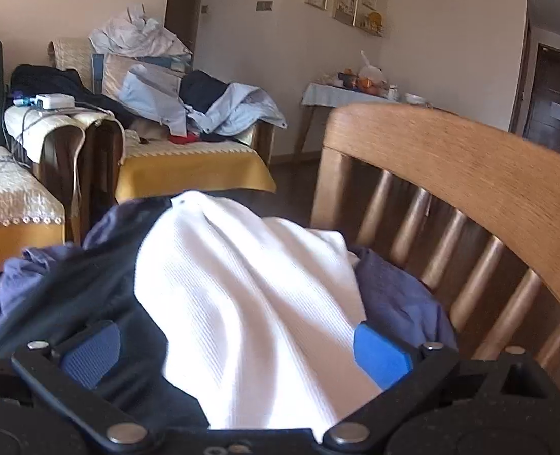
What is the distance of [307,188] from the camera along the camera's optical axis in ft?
8.389

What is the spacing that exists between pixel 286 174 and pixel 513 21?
111.13 inches

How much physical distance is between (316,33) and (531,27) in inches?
113.98

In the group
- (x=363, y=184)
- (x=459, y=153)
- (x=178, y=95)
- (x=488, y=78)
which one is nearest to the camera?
(x=459, y=153)

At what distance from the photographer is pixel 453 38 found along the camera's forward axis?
3.193 meters

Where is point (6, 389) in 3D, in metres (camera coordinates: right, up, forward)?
(-0.063, -0.038, 0.065)

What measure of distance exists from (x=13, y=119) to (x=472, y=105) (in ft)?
12.123

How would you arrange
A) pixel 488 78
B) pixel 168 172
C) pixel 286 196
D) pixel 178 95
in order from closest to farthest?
pixel 168 172, pixel 178 95, pixel 286 196, pixel 488 78

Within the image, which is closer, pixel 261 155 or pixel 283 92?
pixel 261 155

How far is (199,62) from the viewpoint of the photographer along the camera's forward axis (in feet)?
9.919

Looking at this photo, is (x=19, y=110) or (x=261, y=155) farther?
(x=261, y=155)

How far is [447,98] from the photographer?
3.378 meters

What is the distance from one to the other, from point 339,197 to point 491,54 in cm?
372.8

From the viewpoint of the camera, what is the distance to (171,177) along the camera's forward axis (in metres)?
1.243

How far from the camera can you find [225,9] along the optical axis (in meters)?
2.742

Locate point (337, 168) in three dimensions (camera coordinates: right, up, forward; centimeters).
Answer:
(6.2, 6.4, 40.1)

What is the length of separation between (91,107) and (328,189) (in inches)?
39.76

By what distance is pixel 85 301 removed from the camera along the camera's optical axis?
191 millimetres

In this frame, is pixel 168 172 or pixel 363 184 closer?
pixel 363 184

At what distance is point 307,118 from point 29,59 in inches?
88.69

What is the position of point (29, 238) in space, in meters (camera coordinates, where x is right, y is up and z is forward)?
(-0.702, -0.028, 0.894)

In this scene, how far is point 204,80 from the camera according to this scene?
155.3 centimetres

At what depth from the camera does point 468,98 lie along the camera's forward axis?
3.262 metres
